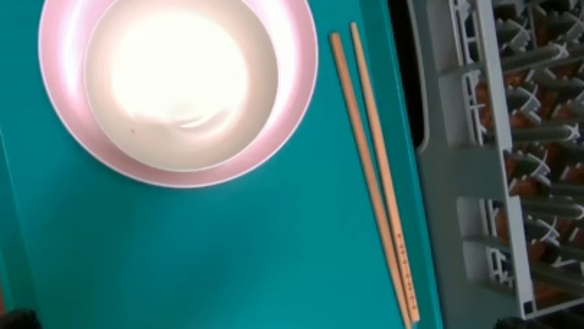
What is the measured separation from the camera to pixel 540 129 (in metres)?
0.33

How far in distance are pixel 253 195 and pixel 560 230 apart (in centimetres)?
26.0

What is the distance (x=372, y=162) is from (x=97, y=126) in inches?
8.06

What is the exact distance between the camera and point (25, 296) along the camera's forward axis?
304 mm

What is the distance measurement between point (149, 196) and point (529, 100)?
298 millimetres

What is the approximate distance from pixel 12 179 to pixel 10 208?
0.064 ft

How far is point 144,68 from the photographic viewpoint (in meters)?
0.32

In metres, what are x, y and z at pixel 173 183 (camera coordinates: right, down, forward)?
(-0.080, 0.013, 0.315)

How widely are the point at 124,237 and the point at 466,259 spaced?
24.2 centimetres

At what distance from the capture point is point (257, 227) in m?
0.35

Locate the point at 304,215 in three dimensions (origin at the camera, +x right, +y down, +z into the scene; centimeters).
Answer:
(1.0, 3.9, 35.7)

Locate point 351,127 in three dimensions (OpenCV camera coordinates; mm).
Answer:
(45, -28, 365)

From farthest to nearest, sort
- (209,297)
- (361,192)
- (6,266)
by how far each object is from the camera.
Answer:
(361,192), (209,297), (6,266)

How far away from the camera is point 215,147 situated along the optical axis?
33.3 centimetres

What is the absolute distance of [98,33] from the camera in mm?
314

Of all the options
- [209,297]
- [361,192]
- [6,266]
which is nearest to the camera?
[6,266]

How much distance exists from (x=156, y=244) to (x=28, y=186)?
0.312 feet

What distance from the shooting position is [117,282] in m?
0.32

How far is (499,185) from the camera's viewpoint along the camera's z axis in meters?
0.29

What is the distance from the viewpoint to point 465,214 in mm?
331

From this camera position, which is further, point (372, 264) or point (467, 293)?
point (372, 264)

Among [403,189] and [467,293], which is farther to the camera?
[403,189]
